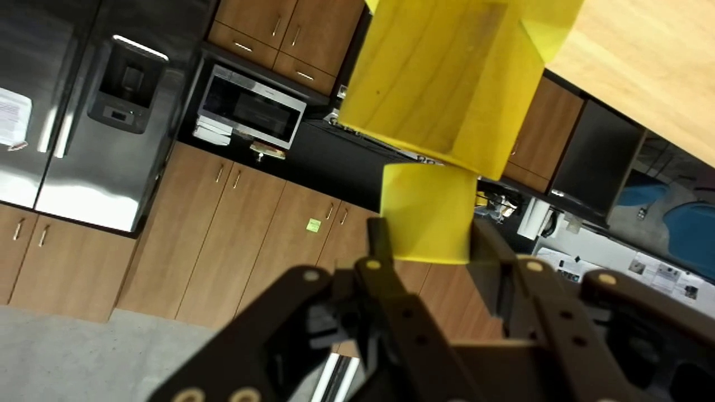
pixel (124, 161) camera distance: 1.97m
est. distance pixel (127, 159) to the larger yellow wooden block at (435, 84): 2.16m
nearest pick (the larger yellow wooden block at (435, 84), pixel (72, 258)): the larger yellow wooden block at (435, 84)
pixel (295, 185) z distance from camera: 2.67m
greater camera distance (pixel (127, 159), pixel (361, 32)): pixel (361, 32)
